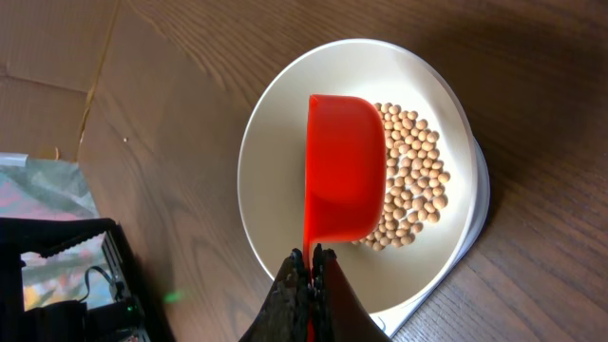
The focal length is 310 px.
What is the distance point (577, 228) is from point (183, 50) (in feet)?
1.748

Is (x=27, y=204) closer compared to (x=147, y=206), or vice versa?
(x=147, y=206)

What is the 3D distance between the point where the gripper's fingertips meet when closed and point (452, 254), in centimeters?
8.3

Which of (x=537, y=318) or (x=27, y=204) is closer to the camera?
(x=537, y=318)

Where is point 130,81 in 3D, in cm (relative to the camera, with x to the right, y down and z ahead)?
(-35.4, -18.3, 63.5)

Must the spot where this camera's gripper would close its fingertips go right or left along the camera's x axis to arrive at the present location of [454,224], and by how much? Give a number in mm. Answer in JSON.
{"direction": "right", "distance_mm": 90}

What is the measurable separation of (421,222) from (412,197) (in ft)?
0.060

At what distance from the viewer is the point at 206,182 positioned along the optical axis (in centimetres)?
44.4

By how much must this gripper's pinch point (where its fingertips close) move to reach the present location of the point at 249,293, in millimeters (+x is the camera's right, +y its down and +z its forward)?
(-63, 117, 282)

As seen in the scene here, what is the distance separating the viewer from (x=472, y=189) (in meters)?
0.137

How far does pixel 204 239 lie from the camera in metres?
0.441

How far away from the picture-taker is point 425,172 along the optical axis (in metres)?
0.209

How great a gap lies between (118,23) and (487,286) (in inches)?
33.17

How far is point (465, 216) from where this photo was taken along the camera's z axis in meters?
0.141

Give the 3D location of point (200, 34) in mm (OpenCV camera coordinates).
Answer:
(-155, -208, 474)

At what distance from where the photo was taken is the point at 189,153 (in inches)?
18.79

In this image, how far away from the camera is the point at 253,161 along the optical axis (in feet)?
0.805

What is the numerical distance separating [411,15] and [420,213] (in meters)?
0.172

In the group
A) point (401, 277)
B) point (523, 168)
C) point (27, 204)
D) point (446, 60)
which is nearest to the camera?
point (401, 277)

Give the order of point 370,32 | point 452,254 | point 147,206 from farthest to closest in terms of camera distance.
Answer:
point 147,206 > point 370,32 > point 452,254

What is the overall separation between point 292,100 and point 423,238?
0.137m

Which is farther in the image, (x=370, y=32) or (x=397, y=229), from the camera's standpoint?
(x=370, y=32)

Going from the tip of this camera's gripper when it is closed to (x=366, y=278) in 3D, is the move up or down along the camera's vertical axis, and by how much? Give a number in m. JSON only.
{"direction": "down", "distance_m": 0.040}

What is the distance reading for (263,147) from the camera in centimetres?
24.8

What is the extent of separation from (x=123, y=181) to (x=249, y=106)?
0.404 m

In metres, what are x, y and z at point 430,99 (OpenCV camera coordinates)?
(0.071, -0.038, 0.167)

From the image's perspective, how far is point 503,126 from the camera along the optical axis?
21.8 cm
